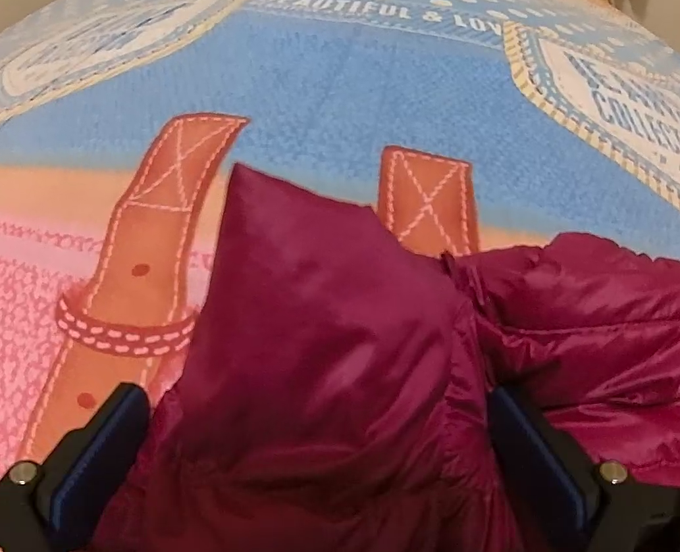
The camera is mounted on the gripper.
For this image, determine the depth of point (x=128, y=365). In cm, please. approximately 11.8cm
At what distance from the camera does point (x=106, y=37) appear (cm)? approximately 31.3cm
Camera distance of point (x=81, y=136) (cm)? approximately 19.7cm
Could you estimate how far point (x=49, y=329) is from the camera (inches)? approximately 4.8in
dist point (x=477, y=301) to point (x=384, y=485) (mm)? approximately 54mm
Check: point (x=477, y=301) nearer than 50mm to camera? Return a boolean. false
